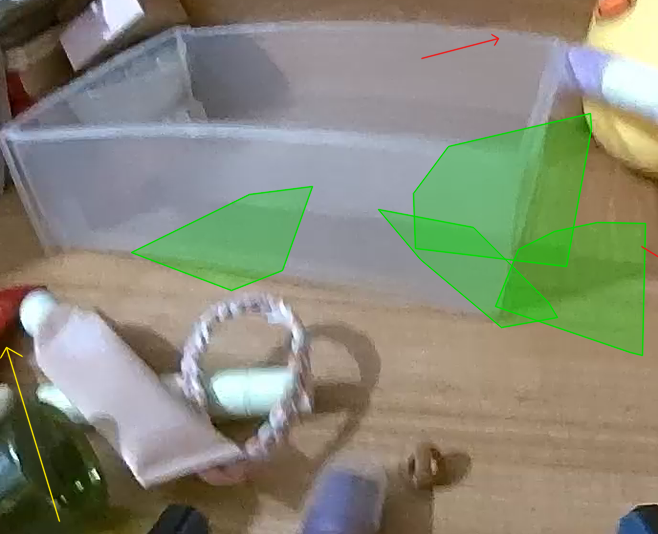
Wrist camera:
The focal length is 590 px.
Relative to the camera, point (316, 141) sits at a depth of 8 inches.
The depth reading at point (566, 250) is 10 inches.
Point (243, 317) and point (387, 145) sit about 4 inches from each other.
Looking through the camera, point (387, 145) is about 8 inches away.
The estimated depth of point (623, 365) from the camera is 8 inches.
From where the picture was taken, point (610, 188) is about 12 inches away.
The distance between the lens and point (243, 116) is 16 inches.
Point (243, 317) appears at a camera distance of 10 inches.
